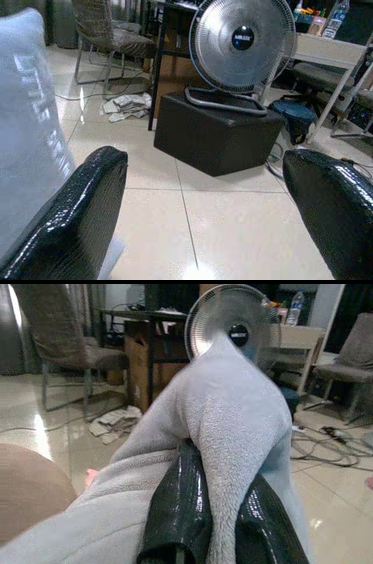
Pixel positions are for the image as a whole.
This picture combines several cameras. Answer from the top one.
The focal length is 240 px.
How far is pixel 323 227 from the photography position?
77 mm

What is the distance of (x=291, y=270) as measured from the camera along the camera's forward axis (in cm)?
80.8

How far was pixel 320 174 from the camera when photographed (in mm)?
75

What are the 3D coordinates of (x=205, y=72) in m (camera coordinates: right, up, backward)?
(0.082, 0.286, -1.031)

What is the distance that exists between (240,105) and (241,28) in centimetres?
32.7

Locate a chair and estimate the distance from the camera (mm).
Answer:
(114, 35), 1444 mm

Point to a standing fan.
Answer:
(241, 37)

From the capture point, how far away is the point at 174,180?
3.470 ft

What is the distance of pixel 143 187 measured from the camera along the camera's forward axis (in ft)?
3.222

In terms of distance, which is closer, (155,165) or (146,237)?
(146,237)

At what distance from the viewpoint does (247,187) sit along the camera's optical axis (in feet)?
3.620

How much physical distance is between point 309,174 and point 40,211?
8.3 cm

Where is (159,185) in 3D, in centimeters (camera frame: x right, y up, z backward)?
(-11.9, -20.2, -101.0)

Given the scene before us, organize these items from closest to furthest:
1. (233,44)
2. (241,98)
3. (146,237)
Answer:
(146,237) → (233,44) → (241,98)

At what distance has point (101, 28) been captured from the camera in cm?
140.3

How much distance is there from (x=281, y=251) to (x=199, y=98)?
2.277ft

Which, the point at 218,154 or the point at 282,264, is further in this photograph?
the point at 218,154

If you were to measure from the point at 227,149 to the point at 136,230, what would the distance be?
495 mm

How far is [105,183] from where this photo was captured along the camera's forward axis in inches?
2.97
